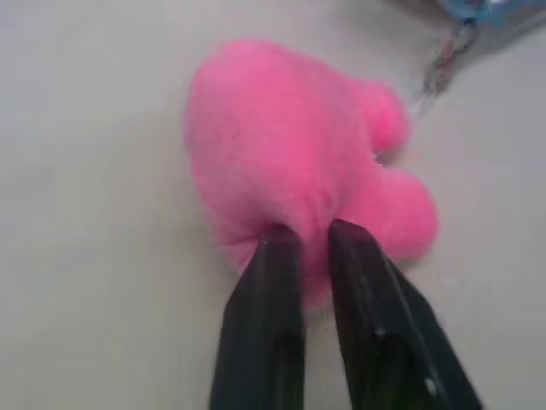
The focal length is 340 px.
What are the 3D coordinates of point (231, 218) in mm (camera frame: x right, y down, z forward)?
(-12, 3, 97)

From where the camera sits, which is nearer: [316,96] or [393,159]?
[316,96]

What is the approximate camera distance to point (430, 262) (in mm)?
122

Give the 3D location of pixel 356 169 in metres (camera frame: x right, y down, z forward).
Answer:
(0.026, -0.011, 0.106)

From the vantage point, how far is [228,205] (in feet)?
0.316

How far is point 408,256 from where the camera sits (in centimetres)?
11.9

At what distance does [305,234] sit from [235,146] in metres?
0.031

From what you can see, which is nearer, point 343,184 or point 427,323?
point 427,323

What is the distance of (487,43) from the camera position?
15.7 cm

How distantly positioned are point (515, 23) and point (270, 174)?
0.516 ft

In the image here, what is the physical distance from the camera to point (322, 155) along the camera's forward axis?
0.299 feet

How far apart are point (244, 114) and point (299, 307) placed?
0.183 ft

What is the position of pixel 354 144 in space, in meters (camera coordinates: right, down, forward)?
(0.026, -0.019, 0.107)

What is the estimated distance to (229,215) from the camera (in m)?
0.098

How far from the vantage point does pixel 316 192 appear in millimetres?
86

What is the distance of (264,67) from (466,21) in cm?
11.4

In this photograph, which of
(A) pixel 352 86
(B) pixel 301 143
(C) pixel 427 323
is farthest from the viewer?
(A) pixel 352 86

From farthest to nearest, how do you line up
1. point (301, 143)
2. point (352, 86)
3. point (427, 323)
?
point (352, 86)
point (301, 143)
point (427, 323)

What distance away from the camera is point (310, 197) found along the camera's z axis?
0.280ft

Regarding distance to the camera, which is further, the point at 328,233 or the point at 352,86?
the point at 352,86

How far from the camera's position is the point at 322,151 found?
0.301 ft

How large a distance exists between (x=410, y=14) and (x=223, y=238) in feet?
0.494
